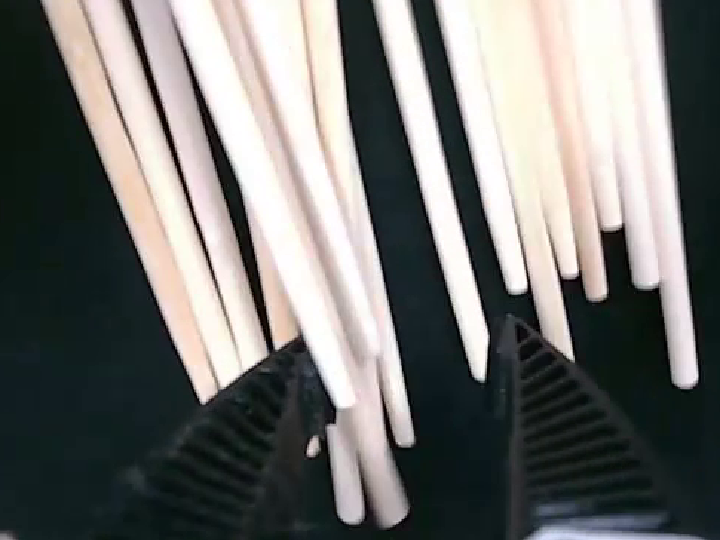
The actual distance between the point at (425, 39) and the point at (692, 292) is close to 3 in.
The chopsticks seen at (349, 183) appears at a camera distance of 5 in.
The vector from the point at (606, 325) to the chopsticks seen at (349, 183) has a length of 3 in.
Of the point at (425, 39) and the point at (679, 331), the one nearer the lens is the point at (425, 39).
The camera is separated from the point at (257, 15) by 4 in.
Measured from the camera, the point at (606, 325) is 6 in away.
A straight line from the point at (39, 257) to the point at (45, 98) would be 1 in long.
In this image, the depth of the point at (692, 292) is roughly 6 in.
